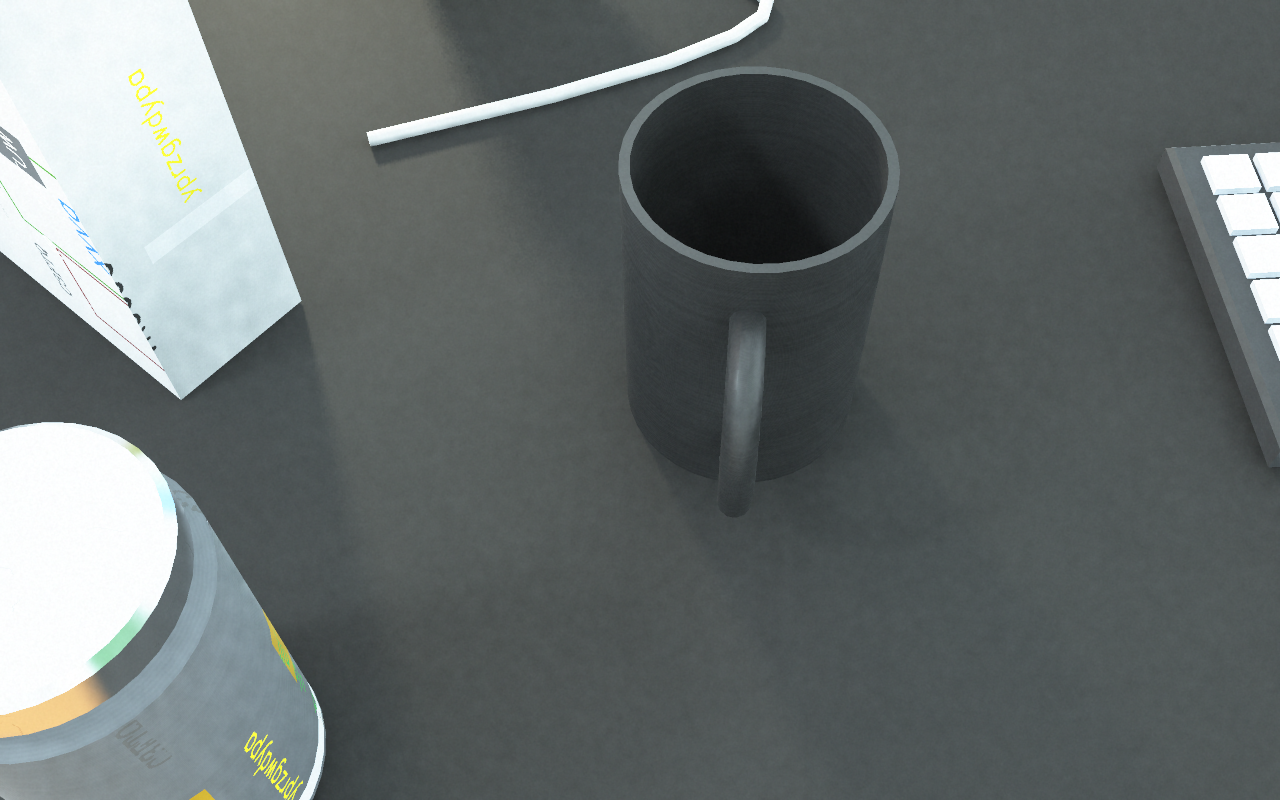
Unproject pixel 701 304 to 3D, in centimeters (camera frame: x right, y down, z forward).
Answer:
(1.6, -2.5, 34.3)

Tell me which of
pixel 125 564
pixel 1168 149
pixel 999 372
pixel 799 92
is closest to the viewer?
pixel 125 564

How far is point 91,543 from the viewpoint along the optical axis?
258 mm

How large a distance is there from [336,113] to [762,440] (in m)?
0.231

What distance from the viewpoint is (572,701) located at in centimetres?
37.6

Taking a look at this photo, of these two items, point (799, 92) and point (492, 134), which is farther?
point (492, 134)

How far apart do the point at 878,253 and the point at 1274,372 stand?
160mm

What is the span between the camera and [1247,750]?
365mm

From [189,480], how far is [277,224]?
0.109 meters

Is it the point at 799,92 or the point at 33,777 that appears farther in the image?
the point at 799,92

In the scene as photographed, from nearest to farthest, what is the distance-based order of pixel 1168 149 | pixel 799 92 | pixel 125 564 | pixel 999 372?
pixel 125 564 → pixel 799 92 → pixel 999 372 → pixel 1168 149

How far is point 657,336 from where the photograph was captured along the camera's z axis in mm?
369

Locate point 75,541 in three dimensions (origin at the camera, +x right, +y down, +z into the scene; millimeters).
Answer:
(-112, 28, 258)

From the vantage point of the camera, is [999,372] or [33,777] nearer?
[33,777]

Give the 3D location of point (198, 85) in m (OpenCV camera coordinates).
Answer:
(-0.125, -0.089, 0.367)

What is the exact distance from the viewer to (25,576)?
0.834ft

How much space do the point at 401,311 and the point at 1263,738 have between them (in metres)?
0.302

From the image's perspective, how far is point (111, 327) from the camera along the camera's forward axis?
43.1 cm

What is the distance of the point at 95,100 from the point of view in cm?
34.2

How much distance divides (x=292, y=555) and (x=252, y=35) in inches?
9.59

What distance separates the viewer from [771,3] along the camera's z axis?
0.535 m

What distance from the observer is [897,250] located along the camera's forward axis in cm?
46.7

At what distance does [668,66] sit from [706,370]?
0.195m
